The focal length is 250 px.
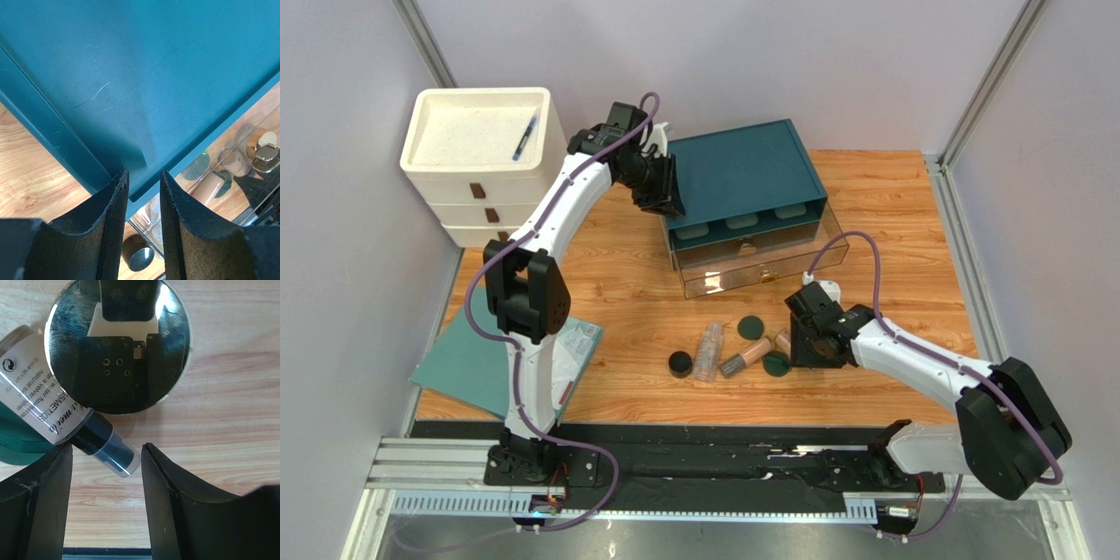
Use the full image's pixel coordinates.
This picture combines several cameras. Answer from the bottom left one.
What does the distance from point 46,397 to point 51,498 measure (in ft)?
0.15

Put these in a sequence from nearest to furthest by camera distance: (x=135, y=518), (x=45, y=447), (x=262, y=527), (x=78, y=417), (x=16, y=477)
(x=262, y=527), (x=16, y=477), (x=78, y=417), (x=45, y=447), (x=135, y=518)

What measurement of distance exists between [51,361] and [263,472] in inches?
6.47

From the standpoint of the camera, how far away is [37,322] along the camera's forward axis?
0.417ft

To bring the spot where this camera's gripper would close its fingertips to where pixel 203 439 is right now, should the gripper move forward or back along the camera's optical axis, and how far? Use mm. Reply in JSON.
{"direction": "forward", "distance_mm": 23}

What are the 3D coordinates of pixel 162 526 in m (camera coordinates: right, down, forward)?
(0.008, 0.040, 0.095)

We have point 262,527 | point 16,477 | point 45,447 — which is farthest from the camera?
point 45,447

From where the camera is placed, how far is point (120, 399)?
104mm

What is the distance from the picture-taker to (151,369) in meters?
0.10

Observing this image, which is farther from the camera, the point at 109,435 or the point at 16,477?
the point at 109,435

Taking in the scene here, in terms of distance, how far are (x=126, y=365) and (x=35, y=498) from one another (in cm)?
6.0

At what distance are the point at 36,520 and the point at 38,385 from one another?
0.06 m

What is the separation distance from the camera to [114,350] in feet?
0.32

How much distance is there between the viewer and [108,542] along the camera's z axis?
212 millimetres

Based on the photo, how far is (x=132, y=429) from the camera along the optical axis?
0.16 m

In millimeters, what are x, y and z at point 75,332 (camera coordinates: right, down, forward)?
(-25, -34, 94)

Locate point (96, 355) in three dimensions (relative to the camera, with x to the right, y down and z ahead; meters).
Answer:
(-0.017, -0.026, 0.098)

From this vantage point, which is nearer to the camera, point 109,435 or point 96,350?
point 96,350

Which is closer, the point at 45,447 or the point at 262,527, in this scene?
the point at 262,527

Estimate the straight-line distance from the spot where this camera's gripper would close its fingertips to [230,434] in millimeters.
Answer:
81

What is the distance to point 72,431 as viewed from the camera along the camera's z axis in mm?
117

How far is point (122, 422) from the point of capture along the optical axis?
0.16m

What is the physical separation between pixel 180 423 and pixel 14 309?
11.6 cm

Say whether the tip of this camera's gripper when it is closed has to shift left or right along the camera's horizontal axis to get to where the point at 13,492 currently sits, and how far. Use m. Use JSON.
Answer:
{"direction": "left", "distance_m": 0.019}

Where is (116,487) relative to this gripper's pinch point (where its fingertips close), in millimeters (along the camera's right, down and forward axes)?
(2, 33, 36)

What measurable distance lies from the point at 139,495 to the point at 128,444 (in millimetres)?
64

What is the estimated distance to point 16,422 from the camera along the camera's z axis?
0.15 meters
